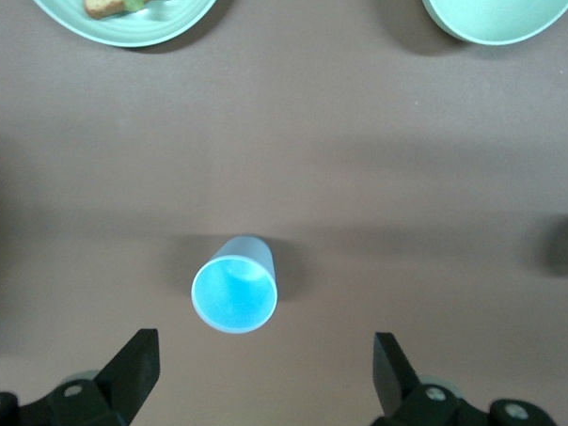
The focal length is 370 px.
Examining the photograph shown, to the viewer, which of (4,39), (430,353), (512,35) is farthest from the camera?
(430,353)

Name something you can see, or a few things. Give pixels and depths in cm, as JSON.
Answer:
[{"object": "blue cup", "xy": [236, 286], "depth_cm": 40.2}]

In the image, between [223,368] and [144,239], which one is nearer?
[144,239]

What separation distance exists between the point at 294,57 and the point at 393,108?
110mm

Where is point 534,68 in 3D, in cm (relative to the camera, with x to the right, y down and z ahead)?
(24.6, -14.2, 35.1)

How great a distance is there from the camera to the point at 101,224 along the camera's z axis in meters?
0.40

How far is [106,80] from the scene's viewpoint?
1.164 ft

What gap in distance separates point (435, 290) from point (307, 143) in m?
0.23

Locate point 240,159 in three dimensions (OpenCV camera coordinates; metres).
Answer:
(-0.045, -0.055, 0.377)

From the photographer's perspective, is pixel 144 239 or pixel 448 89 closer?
pixel 448 89

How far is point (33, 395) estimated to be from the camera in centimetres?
46.3

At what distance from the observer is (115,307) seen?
0.43 meters

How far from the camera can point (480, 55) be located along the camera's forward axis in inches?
13.70

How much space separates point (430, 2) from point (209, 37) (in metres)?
0.20

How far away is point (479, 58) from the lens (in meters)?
0.35

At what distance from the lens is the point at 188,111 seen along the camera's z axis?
0.36 metres

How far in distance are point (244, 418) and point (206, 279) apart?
237mm

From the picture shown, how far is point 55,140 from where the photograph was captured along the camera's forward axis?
1.219ft
